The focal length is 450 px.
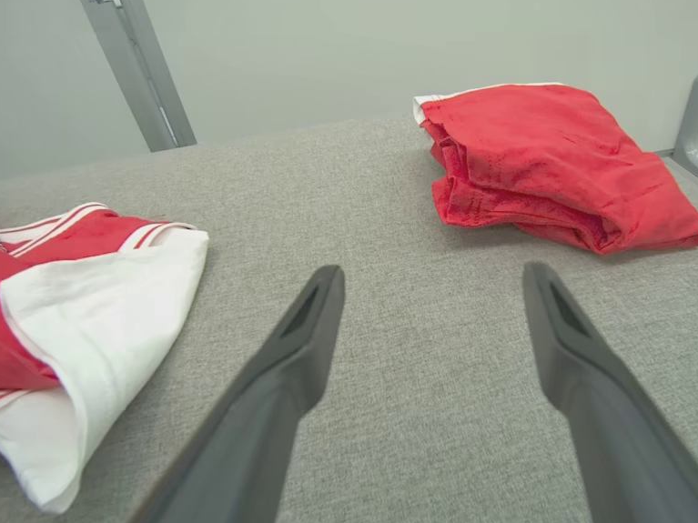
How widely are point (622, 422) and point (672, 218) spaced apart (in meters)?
0.220

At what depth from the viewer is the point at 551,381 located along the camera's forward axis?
3.39 inches

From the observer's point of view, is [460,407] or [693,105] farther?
[693,105]

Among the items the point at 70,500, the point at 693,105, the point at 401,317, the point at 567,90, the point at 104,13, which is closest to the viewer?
the point at 70,500

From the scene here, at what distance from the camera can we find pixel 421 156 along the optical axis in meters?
0.356

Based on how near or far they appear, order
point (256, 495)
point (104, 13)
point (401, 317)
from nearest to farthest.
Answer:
point (256, 495) < point (401, 317) < point (104, 13)

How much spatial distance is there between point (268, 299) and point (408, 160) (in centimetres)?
17.0

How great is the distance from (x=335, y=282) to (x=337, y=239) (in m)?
0.174

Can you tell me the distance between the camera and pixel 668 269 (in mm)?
228

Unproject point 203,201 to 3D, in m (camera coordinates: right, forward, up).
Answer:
(-0.102, 0.335, 0.043)

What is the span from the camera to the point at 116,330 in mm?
214

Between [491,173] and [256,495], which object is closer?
[256,495]

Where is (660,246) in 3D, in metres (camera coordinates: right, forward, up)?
(0.181, 0.238, 0.008)

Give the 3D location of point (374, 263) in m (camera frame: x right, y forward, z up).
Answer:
(0.015, 0.260, -0.001)

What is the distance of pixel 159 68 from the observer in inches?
26.23

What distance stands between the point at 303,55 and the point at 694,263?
0.602 m

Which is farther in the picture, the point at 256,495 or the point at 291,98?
the point at 291,98

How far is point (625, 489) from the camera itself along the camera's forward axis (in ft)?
0.190

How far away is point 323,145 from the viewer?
0.397 m

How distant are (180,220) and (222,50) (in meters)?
0.444

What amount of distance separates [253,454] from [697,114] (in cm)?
111.9

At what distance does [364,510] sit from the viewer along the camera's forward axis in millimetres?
166

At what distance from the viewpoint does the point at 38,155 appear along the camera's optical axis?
0.713 metres
